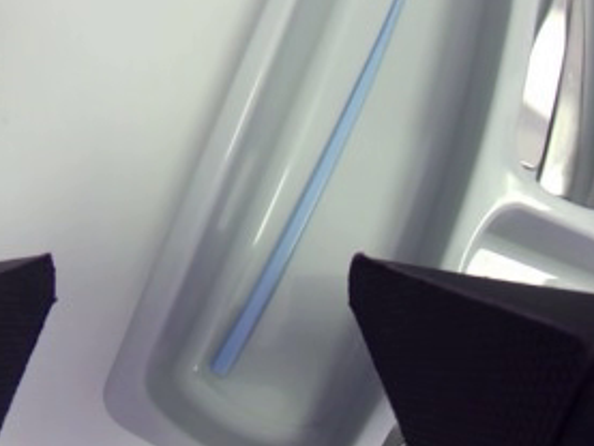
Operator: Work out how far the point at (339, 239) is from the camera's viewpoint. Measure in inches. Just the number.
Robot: 7.4
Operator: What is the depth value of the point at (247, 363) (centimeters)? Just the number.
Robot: 18.4
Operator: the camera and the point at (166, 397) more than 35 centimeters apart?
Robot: No.
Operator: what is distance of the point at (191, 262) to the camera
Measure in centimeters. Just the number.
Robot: 15.6
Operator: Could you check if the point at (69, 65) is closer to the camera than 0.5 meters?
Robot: Yes.
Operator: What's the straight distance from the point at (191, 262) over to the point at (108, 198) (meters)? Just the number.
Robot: 0.067
